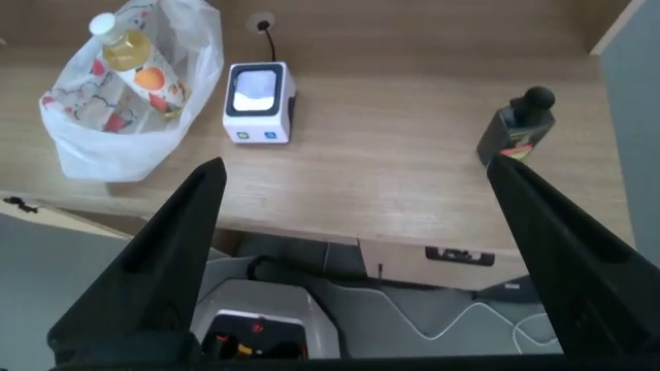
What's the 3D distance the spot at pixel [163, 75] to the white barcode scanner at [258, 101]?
0.157 m.
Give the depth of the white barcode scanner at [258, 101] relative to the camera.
0.509 m.
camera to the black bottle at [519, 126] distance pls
0.395 m.
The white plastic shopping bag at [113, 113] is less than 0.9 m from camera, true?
Yes.
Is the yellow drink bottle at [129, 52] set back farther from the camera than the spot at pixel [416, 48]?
No.
